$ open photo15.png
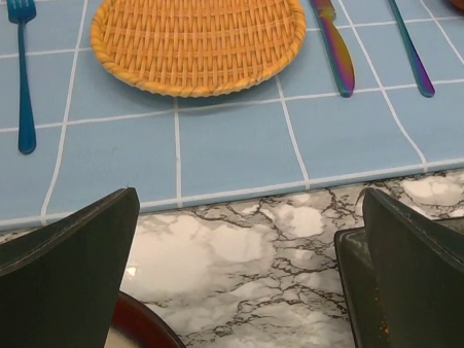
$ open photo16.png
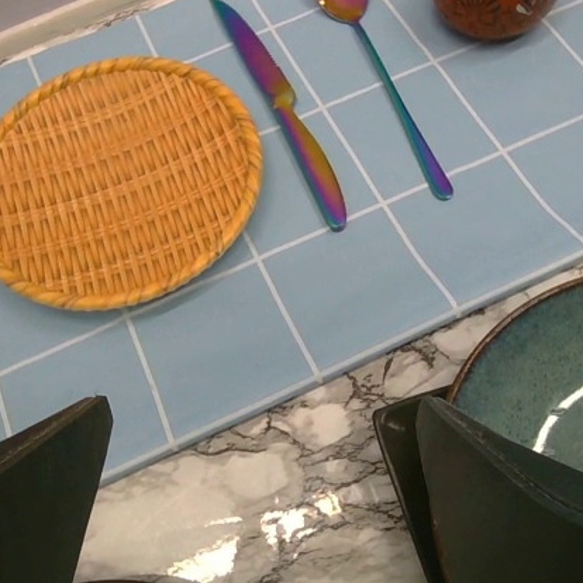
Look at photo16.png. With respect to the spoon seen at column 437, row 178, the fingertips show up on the left side of the frame.
